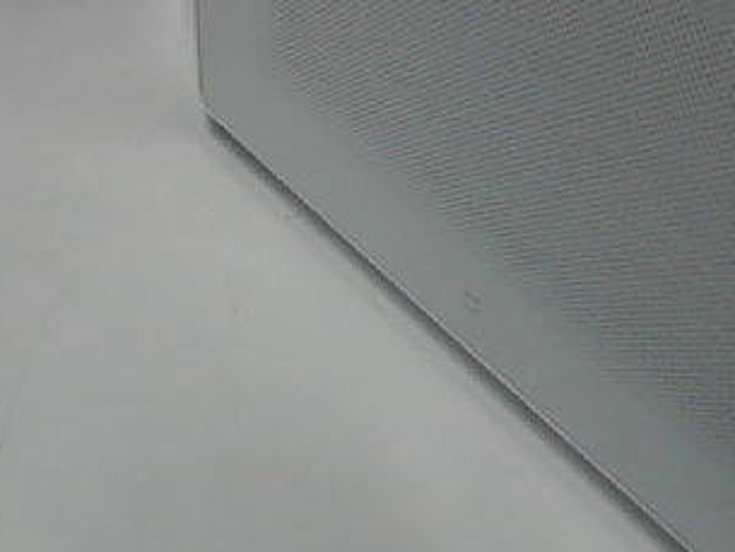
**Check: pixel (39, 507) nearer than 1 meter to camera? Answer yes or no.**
Yes.

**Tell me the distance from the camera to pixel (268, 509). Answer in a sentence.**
The camera depth at pixel (268, 509) is 0.425 meters.

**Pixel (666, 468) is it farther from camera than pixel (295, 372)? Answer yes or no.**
No.

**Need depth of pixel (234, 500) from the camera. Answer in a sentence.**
The camera depth at pixel (234, 500) is 0.426 meters.

